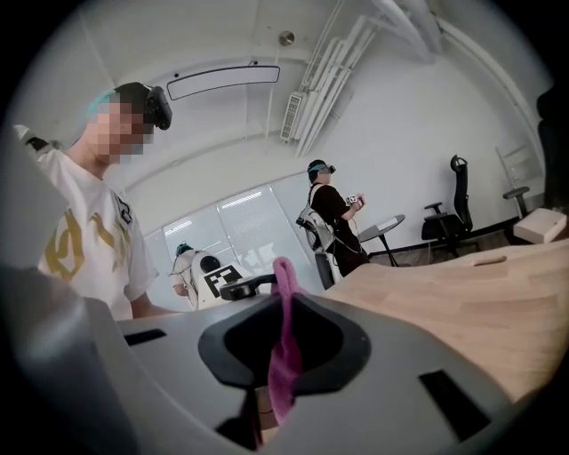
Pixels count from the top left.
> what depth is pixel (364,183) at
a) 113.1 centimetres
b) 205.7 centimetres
b
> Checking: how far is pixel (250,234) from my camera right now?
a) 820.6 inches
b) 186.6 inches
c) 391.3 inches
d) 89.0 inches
d
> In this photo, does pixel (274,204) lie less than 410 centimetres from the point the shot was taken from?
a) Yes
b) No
a
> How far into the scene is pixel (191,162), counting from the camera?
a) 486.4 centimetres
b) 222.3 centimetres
b
